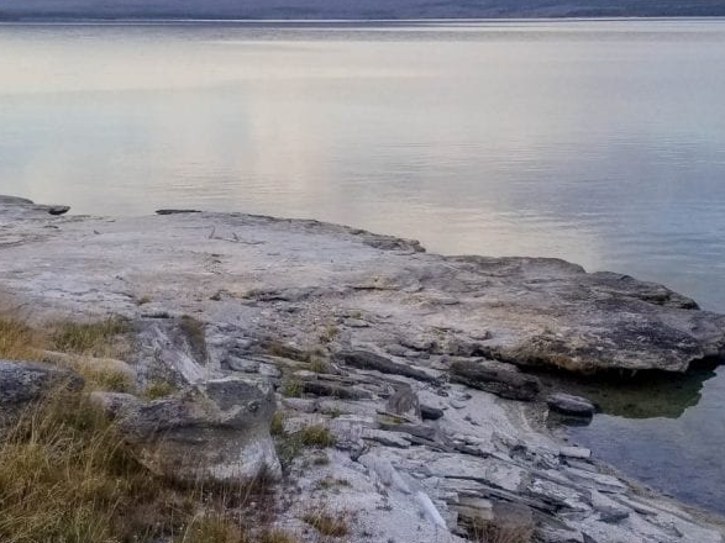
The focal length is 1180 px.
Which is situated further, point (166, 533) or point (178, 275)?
point (178, 275)

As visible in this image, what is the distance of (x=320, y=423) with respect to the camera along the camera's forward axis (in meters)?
11.1

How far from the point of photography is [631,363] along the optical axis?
1784cm

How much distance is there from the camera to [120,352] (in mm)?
12412

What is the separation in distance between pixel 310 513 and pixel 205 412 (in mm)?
1086

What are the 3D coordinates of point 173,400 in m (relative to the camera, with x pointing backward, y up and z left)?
(-8.76, -0.96, 1.41)

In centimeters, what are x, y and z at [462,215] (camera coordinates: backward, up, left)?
(-3358, 158, -281)

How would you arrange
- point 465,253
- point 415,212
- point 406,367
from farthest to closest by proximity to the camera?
point 415,212, point 465,253, point 406,367

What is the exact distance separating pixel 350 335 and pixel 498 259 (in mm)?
6883

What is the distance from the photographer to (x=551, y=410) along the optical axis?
15.9 meters

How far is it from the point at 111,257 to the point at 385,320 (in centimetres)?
585

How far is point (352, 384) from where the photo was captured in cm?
1452

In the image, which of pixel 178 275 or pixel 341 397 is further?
pixel 178 275

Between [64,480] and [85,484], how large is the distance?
134mm

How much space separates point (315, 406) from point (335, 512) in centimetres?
419

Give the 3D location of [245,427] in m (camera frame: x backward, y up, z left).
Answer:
(-8.87, -1.17, 0.88)

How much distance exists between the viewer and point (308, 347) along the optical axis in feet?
53.2

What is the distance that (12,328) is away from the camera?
39.5 feet

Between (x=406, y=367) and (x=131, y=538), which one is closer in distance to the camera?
(x=131, y=538)

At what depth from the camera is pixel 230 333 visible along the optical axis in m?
16.5

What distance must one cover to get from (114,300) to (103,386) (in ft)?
25.0

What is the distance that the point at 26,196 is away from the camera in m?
36.3

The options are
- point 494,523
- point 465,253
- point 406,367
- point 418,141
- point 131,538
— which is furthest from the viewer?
point 418,141
